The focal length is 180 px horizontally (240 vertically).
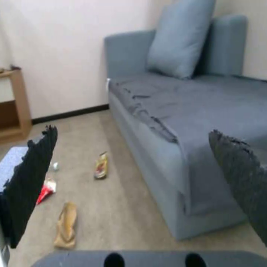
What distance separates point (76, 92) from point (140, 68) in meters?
0.674

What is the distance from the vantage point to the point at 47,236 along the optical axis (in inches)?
27.71

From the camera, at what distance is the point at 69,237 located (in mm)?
653

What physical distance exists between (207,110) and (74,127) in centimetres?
121.8

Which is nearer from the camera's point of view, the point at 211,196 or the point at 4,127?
the point at 211,196

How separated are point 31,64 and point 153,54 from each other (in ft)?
3.780

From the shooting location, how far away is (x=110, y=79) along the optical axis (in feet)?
4.957

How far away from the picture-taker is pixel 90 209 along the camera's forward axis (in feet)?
2.680

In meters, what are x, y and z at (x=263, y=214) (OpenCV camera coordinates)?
(0.055, 0.026, 0.081)

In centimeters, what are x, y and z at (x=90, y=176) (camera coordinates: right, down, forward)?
(-24.8, 18.8, 101.5)

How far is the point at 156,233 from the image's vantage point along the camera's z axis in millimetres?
714

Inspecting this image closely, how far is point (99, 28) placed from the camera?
68.82 inches

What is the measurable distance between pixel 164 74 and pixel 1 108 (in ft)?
4.970

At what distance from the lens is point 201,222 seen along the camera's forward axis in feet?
2.190

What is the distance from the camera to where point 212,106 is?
78.6cm

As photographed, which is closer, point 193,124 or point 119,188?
point 193,124

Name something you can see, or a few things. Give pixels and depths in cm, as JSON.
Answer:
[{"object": "brown bag", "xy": [66, 224], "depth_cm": 68.8}]
